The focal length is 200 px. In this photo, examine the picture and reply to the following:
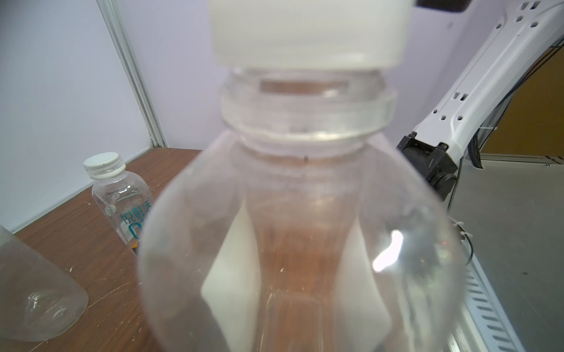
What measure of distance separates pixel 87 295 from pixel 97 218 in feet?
0.634

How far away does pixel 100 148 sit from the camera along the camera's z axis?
21.09 inches

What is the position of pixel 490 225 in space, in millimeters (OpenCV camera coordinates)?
(386, 57, 366)

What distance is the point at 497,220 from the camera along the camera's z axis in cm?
37.4

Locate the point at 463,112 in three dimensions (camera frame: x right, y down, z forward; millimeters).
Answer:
(238, -98, 259)

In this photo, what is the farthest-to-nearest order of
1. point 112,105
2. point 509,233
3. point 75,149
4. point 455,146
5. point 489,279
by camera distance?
1. point 112,105
2. point 75,149
3. point 509,233
4. point 489,279
5. point 455,146

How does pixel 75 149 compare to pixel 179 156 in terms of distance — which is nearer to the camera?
pixel 75 149

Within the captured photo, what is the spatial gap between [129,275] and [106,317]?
5.8 centimetres

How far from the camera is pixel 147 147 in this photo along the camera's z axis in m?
0.671

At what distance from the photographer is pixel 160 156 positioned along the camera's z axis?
63.7cm

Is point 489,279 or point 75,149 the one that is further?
point 75,149

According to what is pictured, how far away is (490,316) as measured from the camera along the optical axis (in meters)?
0.251

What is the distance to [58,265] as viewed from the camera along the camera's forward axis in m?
0.328

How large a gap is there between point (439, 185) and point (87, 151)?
2.516 ft

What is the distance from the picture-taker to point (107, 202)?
0.264 meters

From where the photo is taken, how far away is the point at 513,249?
32.5cm

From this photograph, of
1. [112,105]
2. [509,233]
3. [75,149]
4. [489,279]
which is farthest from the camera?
[112,105]

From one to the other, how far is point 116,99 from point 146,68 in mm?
117

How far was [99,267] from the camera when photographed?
324 mm

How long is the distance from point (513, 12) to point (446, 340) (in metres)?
0.379

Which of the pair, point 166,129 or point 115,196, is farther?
point 166,129

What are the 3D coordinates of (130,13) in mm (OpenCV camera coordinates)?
(-381, -419, 497)

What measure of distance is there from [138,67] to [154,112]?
12.0cm
